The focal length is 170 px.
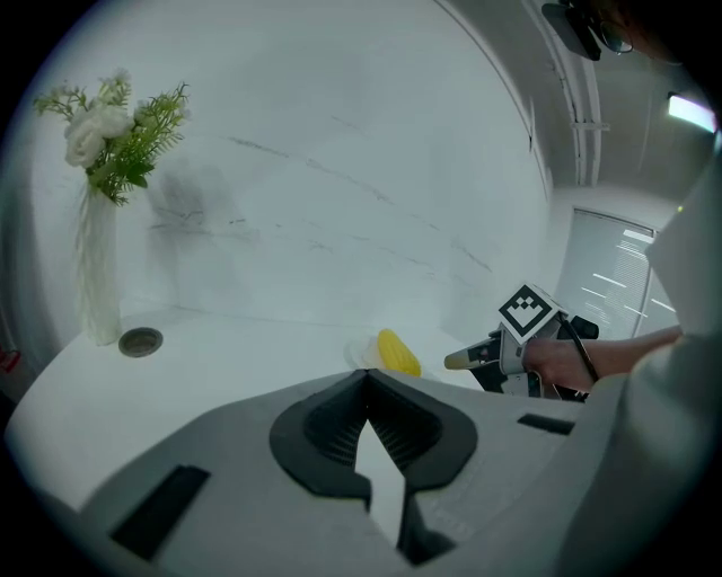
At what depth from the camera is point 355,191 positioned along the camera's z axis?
1.058 ft

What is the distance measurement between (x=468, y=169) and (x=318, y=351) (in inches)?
27.41

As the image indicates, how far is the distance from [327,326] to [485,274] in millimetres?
774

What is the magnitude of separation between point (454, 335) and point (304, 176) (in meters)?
0.854

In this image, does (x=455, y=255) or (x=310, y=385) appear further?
(x=455, y=255)

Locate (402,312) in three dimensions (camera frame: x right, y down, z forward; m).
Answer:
(0.118, 0.074, 0.512)

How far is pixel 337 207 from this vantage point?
1.047 feet

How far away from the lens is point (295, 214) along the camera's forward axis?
0.941 feet

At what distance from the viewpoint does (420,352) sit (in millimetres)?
414

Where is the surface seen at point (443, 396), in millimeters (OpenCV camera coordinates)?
(39, 52, 69)

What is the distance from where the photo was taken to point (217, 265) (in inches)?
9.80

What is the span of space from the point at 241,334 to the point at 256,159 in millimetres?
307

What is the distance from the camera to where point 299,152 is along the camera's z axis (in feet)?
0.814

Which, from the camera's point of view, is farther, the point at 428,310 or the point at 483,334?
the point at 483,334

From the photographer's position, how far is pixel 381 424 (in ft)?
0.288

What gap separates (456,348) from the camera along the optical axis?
50.3 cm

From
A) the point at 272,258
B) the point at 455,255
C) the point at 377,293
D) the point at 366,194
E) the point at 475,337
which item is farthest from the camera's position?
the point at 475,337

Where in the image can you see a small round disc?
(140, 340)
